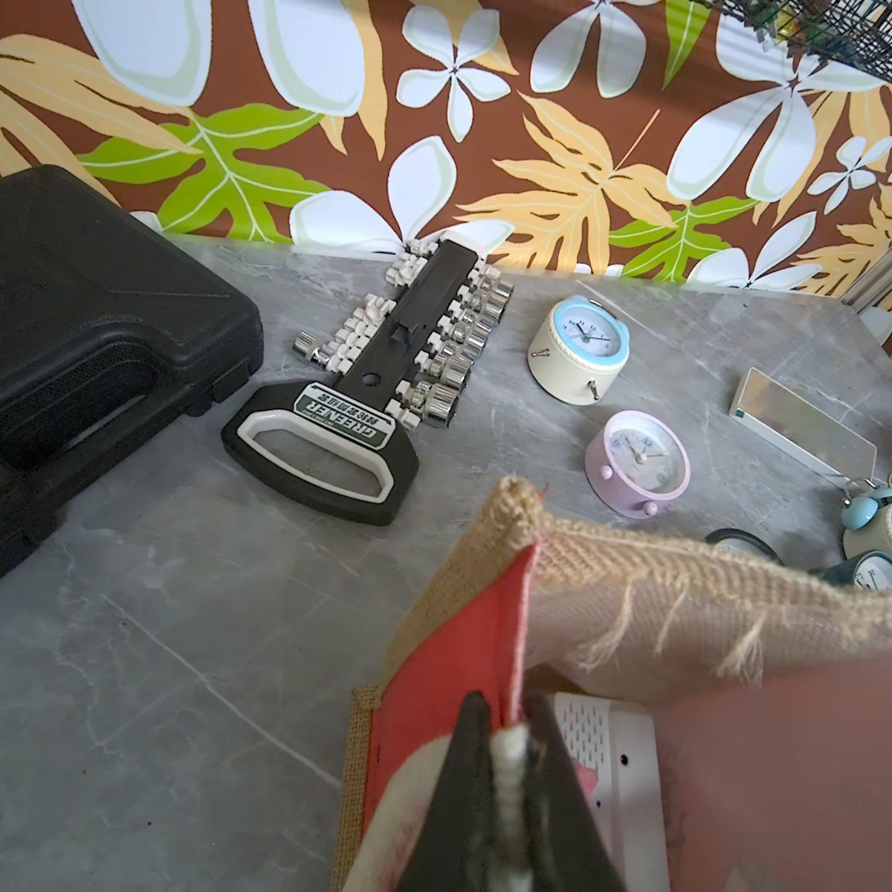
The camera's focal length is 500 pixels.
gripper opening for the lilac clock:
7.9 centimetres.
